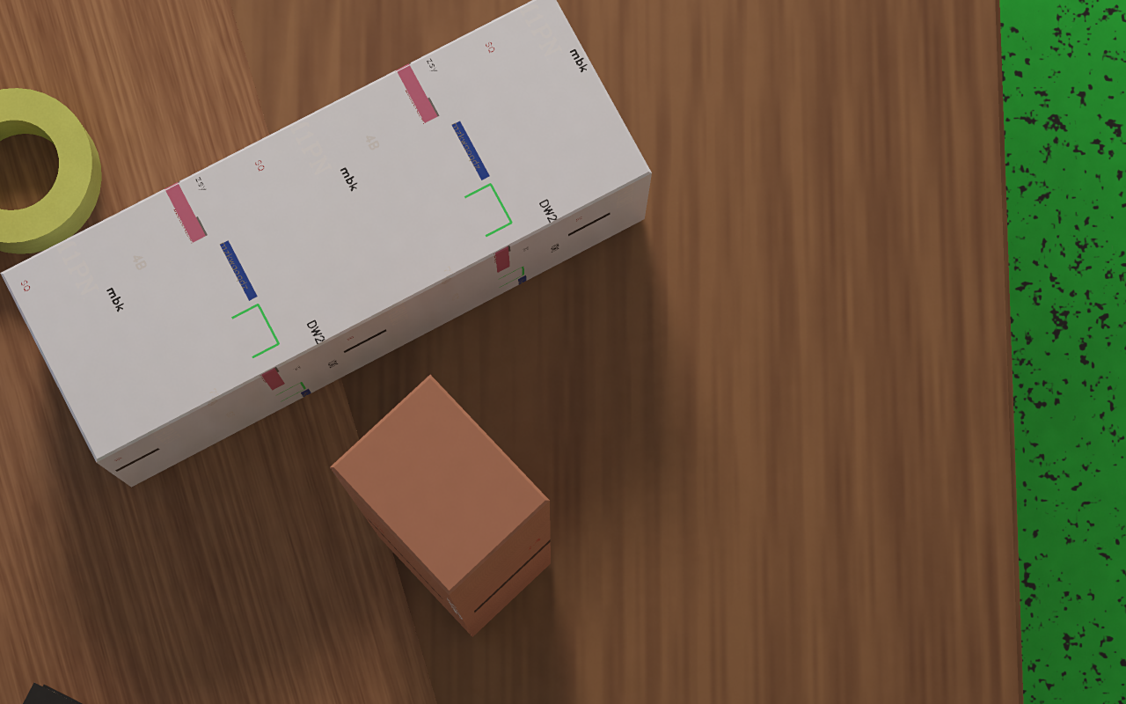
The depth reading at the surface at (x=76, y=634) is 34.6 inches.
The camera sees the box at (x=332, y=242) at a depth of 32.7 inches.
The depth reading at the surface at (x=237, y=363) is 32.5 inches.
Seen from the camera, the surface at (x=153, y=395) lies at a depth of 32.4 inches.
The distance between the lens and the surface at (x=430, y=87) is 33.1 inches.
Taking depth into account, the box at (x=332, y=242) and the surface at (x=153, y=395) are 3.0 inches apart.
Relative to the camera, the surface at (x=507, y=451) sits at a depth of 35.1 inches.
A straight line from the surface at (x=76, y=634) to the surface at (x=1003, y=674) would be 12.5 inches long.
